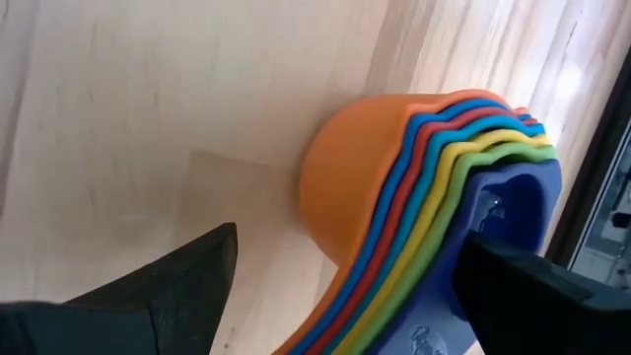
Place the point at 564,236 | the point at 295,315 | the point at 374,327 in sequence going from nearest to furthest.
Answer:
the point at 374,327 → the point at 295,315 → the point at 564,236

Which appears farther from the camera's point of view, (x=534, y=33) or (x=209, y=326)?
(x=534, y=33)

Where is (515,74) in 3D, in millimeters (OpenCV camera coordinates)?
(130, -67, 204)

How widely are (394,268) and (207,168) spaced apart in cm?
7.5

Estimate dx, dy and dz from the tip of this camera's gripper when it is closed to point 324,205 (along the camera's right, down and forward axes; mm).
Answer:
(-6, -9, 10)

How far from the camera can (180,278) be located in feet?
0.223

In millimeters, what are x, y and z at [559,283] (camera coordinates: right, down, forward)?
(51, 21, 65)

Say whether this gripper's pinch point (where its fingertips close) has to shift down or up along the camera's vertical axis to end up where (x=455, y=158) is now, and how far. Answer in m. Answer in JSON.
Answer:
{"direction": "up", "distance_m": 0.024}

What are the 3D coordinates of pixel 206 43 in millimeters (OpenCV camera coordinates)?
(-36, -45, 107)

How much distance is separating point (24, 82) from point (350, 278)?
103 mm

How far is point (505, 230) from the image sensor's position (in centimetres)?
11.2

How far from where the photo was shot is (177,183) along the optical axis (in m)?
0.114

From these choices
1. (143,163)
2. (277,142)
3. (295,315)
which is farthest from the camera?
(295,315)

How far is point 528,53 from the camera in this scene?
206mm

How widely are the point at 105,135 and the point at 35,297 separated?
0.056 metres

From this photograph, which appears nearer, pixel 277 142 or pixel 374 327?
pixel 374 327

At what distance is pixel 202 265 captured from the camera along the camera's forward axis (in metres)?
0.078

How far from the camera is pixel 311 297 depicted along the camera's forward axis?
0.534 feet

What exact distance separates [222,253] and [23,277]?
0.064 meters

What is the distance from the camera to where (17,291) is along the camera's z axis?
0.098 metres

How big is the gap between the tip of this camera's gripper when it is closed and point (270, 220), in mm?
41

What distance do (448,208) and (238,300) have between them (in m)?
0.100

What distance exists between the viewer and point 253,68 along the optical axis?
0.118 meters

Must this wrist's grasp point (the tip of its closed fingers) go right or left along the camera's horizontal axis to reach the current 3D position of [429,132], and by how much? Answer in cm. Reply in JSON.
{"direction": "right", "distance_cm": 2.1}

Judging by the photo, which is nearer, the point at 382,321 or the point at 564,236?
the point at 382,321

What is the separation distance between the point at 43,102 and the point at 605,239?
443 millimetres

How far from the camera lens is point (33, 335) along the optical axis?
0.036m
